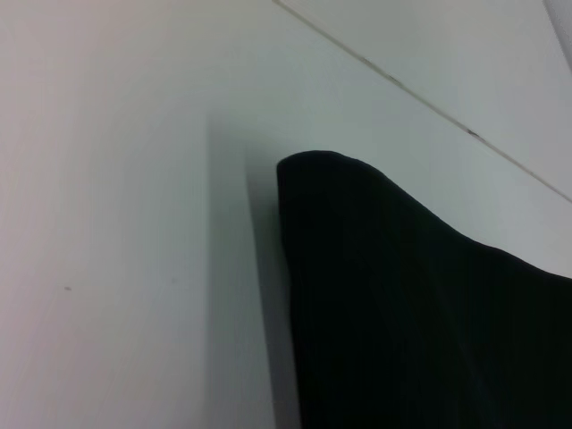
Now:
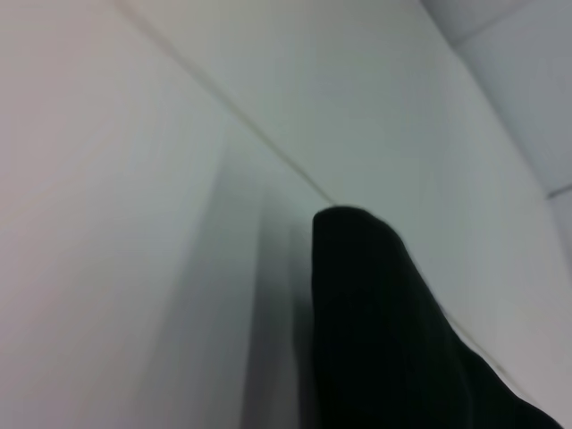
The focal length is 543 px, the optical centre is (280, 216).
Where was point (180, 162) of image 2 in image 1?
out of view
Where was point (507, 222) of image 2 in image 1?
out of view
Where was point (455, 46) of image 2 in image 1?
out of view
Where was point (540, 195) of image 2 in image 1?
out of view
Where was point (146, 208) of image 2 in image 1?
out of view
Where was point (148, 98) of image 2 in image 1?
out of view
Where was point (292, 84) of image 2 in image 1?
out of view
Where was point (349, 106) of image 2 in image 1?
out of view
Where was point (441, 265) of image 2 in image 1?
[393, 37]
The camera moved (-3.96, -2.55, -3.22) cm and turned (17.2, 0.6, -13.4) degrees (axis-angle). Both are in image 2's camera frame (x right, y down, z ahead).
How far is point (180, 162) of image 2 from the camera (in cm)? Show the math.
Match in image 1: out of view, so can't triangulate
Depth ≈ 22.5 cm
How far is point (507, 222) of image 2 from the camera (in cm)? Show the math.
Match in image 1: out of view, so can't triangulate
Depth ≈ 67.5 cm
